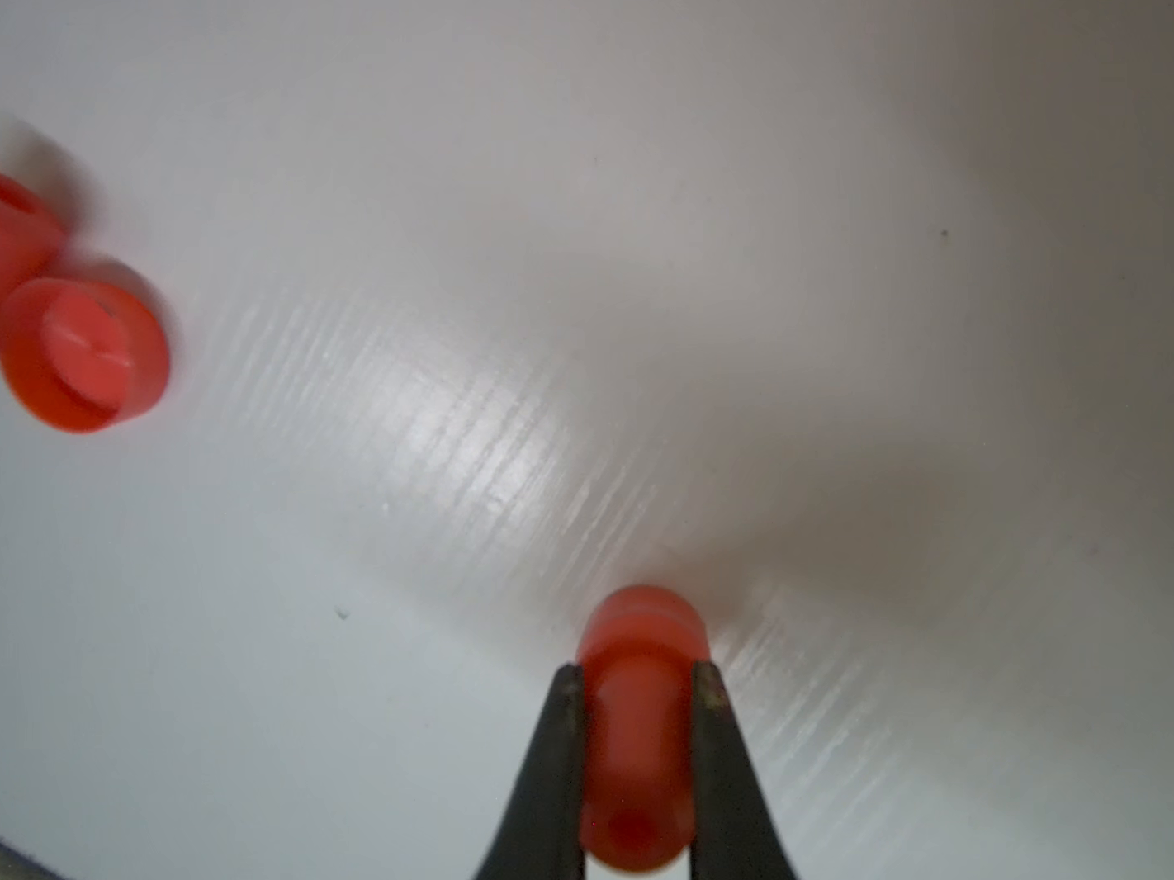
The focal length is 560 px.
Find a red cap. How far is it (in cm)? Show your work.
Location: (81, 342)
Edge pixels: (82, 281), (82, 432)
Span in the image = 432 − 281 = 151 px
Physical span ≈ 2.5 cm
Distance from the camera = focal length × physical span ÷ span in the image = 560 × 2.5 ÷ 151 = 9.3 cm
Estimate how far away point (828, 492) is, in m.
0.103
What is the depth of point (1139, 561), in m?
0.104
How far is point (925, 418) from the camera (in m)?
0.100
